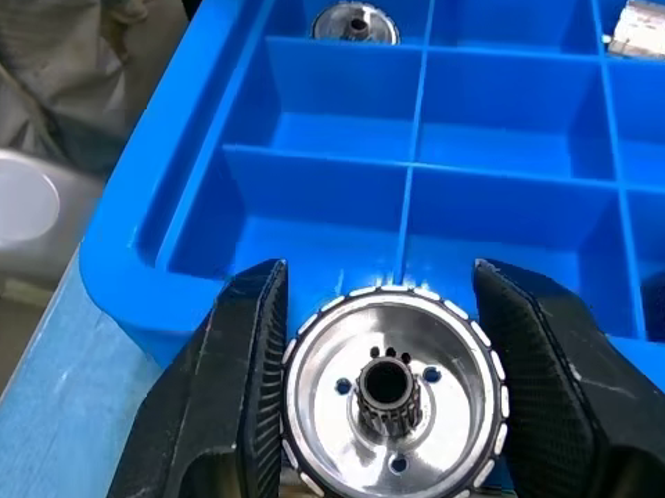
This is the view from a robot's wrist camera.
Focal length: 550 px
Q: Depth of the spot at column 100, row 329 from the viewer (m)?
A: 0.175 meters
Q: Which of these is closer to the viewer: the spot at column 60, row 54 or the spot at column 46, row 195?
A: the spot at column 46, row 195
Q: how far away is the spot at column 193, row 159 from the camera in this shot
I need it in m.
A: 0.139 meters
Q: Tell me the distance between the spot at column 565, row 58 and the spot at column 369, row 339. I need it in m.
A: 0.131 meters
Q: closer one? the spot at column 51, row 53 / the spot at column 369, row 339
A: the spot at column 369, row 339
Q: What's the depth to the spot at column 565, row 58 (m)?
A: 0.173 meters
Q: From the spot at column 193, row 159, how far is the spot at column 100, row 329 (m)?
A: 0.073 meters
